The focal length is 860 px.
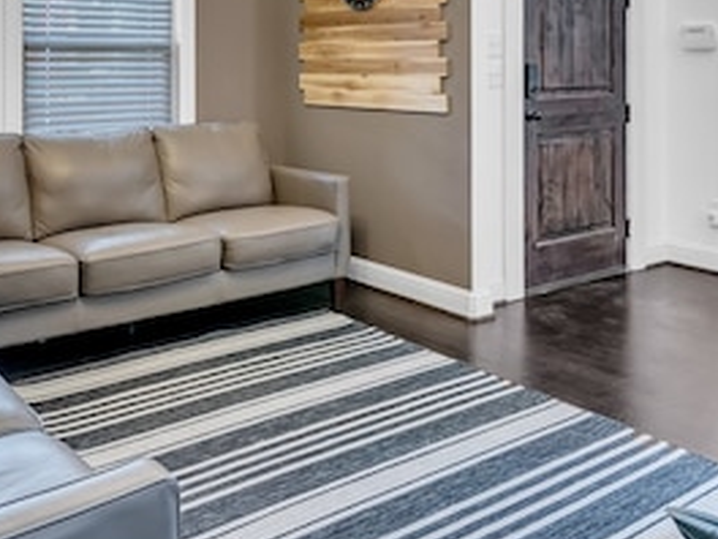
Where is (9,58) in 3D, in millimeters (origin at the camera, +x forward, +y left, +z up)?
(4091, 1732, 1043)

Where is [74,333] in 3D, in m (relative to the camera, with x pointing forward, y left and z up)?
(3.58, 1.18, -0.25)

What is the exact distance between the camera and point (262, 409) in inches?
124

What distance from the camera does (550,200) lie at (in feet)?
15.7

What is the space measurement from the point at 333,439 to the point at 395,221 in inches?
75.6

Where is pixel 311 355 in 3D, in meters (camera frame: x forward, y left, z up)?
(3.73, 0.21, -0.35)

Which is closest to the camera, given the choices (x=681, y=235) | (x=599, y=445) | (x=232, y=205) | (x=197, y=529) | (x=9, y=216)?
(x=197, y=529)

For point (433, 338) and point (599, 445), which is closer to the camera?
point (599, 445)

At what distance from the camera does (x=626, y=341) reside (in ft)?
13.1

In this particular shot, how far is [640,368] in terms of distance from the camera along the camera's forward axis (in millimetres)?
3639

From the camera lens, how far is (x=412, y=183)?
450 centimetres

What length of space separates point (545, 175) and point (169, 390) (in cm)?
243

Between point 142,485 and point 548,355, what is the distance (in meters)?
2.79

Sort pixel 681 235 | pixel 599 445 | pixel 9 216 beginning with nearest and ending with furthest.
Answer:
pixel 599 445, pixel 9 216, pixel 681 235

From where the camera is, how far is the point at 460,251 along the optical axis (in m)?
4.30

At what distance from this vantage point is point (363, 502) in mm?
2528

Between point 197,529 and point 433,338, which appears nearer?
point 197,529

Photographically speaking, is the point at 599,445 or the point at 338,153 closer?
the point at 599,445

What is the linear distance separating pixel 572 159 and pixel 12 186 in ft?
9.74

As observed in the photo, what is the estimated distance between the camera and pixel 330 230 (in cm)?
423

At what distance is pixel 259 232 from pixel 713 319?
2.22 metres

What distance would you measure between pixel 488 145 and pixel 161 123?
180cm

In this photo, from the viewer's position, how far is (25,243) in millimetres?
3683
